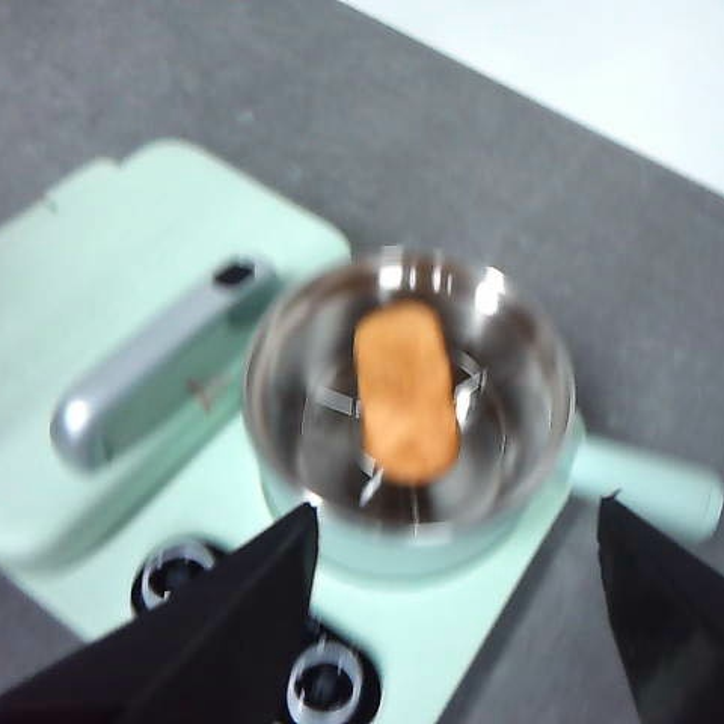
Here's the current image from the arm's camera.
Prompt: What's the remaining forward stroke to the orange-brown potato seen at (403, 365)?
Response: 20.0 centimeters.

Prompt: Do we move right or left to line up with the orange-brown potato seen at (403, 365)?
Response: Left.

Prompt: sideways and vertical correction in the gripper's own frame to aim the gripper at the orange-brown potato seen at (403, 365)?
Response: Left: 2.6 centimeters and down: 4.9 centimeters.

